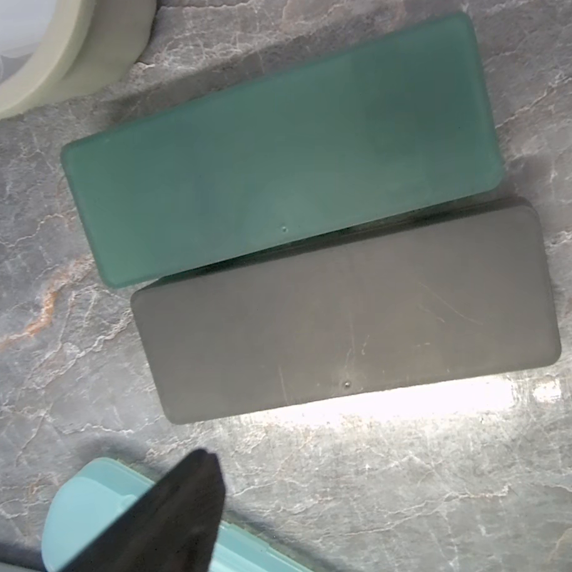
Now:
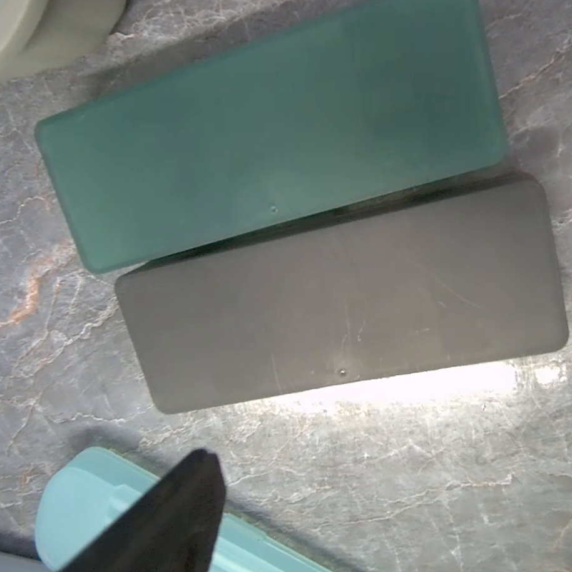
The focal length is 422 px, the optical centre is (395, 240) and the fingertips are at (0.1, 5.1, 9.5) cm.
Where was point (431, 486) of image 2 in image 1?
[430, 498]
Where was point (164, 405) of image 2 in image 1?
[173, 415]
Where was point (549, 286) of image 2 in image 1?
[543, 304]
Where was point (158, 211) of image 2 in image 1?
[174, 230]
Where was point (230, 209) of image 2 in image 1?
[242, 228]
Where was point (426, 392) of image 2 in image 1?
[425, 406]
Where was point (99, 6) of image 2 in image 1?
[126, 40]
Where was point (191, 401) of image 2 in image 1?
[200, 412]
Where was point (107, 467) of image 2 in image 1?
[115, 477]
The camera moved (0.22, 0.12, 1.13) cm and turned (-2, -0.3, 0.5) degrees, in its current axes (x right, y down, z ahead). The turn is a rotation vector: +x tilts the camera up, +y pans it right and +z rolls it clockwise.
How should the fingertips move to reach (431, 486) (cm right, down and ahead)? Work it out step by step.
Match in image 1: (430, 498)
Lens distortion: small
Corrected for the turn = (430, 498) rotated by (2, 0.3, -0.5) degrees = (434, 478)
Shift in y = 478 - 486 = -8 px, too small to triangulate
Estimated depth ~ 21.9 cm
Right of the camera ~ 1.9 cm
Down from the camera ~ 12.0 cm
Offset = (right, down, depth) - fingertips = (1.9, 12.0, 21.9) - (0.1, 5.1, 9.5) = (1.8, 6.9, 12.4) cm
Would closing now pinch that exact spot? no
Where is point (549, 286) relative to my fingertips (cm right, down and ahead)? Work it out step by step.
Match in image 1: (543, 304)
Lens distortion: small
Corrected for the turn = (543, 304) rotated by (2, 0.3, -0.5) degrees = (545, 288)
Shift in x = 545 - 549 = -4 px, too small to triangulate
Estimated depth ~ 16.4 cm
Right of the camera = (x - centre x) * depth / focal length = (549 - 395) * 16.4 / 422 = 6.0 cm
Down from the camera = (y - centre y) * depth / focal length = (286 - 240) * 16.4 / 422 = 1.8 cm
Offset = (right, down, depth) - fingertips = (6.0, 1.8, 16.4) - (0.1, 5.1, 9.5) = (5.9, -3.3, 6.9) cm
Would closing now pinch that exact spot? no
